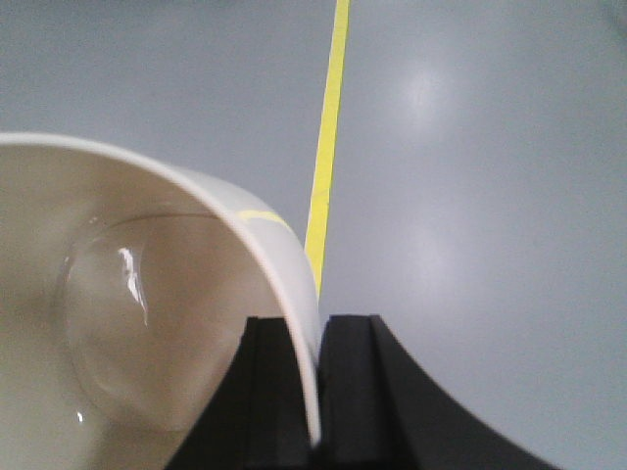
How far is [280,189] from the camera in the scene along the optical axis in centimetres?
143.6

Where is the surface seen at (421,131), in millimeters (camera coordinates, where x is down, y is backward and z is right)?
(-290, -1606, 360)

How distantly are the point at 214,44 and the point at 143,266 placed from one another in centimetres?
190.8

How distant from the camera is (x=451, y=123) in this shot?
64.26 inches

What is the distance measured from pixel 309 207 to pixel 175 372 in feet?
3.957

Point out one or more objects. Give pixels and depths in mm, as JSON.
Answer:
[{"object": "white bin", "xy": [147, 322], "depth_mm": 193}]

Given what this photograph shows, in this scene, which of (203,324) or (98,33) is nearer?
(203,324)

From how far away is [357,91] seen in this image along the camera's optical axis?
68.79 inches

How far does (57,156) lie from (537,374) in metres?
1.155

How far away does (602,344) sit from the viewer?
44.07 inches

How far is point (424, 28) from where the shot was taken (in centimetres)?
202.2

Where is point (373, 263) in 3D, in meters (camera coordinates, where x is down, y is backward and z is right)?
(0.118, -1.268, 0.159)

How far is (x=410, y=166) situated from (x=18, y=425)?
1.413 metres

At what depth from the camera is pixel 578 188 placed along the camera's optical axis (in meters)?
1.437

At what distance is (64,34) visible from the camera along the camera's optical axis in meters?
1.971

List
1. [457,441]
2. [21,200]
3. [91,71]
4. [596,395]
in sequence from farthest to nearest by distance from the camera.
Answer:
1. [91,71]
2. [596,395]
3. [21,200]
4. [457,441]

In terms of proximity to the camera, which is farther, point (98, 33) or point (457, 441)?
point (98, 33)

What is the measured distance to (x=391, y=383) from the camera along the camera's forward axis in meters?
0.088
